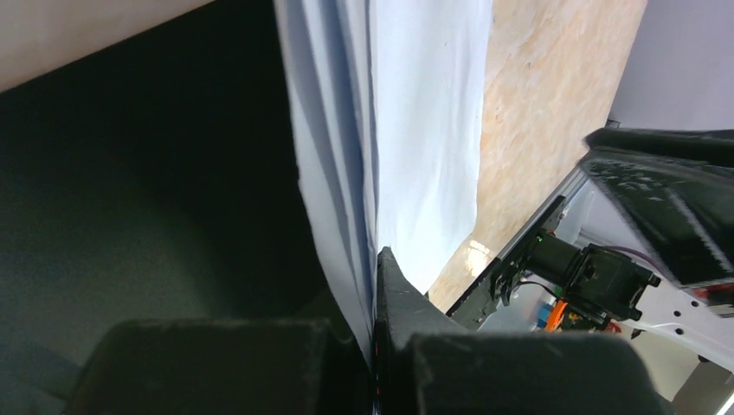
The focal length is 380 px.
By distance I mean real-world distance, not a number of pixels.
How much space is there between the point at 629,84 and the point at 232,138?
0.701m

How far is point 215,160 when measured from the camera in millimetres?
146

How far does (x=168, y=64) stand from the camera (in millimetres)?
120

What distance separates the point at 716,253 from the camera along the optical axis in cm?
17.0

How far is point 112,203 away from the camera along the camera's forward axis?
12.6 cm

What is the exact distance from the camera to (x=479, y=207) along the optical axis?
368 mm

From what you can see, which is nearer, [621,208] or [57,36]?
[57,36]

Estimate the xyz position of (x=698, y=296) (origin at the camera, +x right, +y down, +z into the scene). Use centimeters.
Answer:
(15.8, 4.3, 18.0)

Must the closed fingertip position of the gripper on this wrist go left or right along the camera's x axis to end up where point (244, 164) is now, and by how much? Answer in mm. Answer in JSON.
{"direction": "left", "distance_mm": 54}

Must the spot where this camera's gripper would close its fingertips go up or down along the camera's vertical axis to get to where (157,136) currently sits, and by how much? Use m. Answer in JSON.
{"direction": "up", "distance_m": 0.044}

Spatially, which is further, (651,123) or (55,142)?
(651,123)

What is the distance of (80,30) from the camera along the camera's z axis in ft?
0.333

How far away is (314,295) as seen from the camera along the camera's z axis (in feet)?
0.767

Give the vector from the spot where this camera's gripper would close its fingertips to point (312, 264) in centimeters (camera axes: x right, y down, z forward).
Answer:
(-3.6, 1.4, 6.9)

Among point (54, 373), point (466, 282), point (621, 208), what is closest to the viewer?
point (54, 373)

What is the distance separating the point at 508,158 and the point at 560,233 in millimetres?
370

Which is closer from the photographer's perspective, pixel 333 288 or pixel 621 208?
pixel 333 288

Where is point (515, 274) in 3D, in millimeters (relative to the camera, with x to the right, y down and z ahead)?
(208, 98, 544)

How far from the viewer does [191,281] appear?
0.536 feet

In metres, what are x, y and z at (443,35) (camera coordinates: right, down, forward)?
(0.040, -0.098, 0.211)

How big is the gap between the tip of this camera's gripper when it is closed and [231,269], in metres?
0.073

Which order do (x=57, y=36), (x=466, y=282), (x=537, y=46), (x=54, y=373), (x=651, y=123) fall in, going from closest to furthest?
(x=57, y=36), (x=54, y=373), (x=537, y=46), (x=466, y=282), (x=651, y=123)

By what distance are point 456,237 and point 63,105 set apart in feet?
1.005

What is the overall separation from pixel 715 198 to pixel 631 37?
456mm

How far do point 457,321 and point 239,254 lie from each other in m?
0.359

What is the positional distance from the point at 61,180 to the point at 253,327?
11.7 cm

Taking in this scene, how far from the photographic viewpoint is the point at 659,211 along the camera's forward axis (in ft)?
0.580
